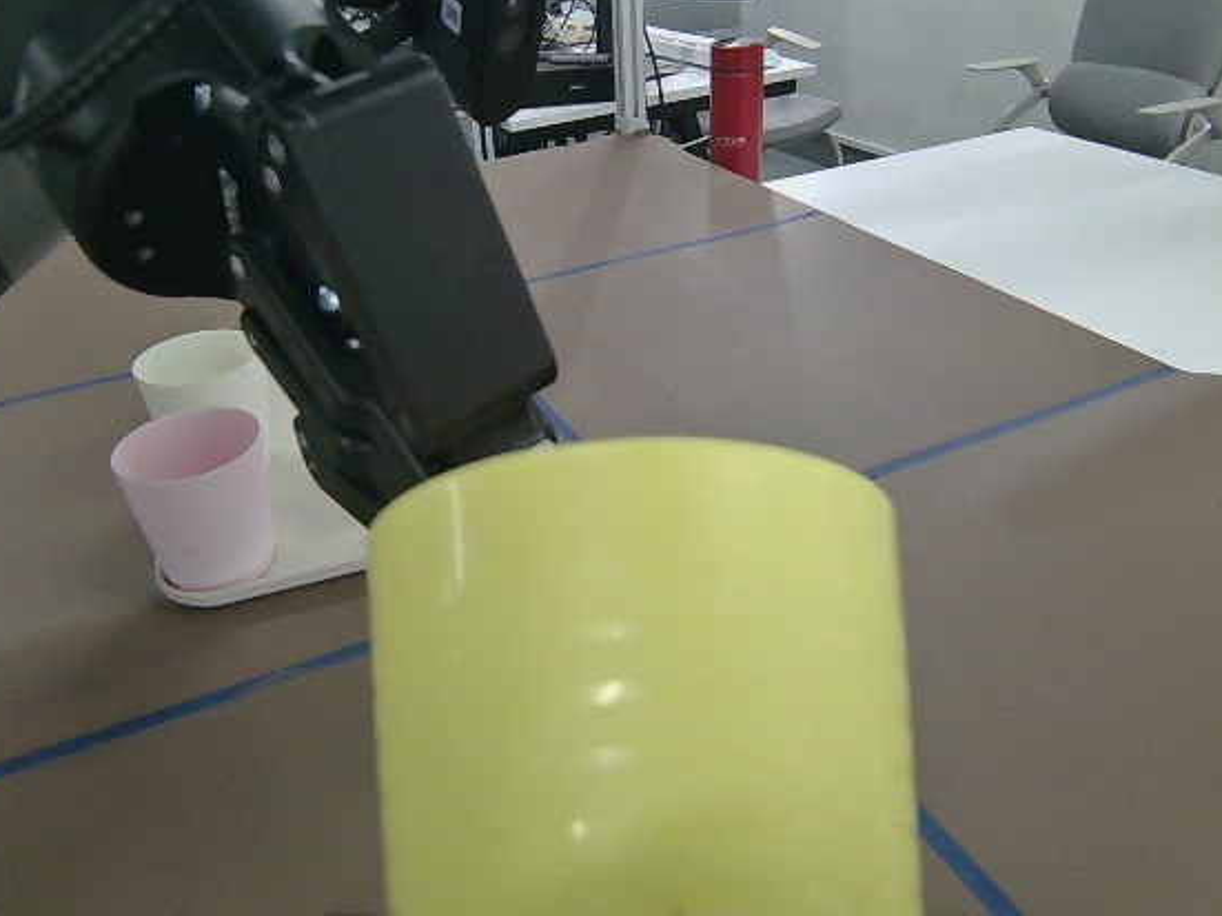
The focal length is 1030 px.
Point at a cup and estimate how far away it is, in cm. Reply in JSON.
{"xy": [639, 675], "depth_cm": 11.4}
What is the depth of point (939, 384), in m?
0.71
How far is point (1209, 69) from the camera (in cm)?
225.5
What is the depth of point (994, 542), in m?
0.56
